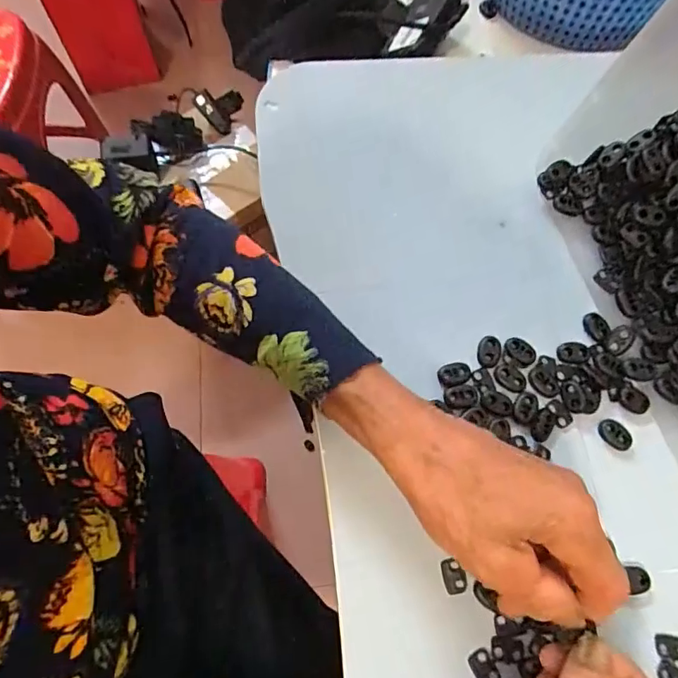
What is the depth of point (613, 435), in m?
0.328
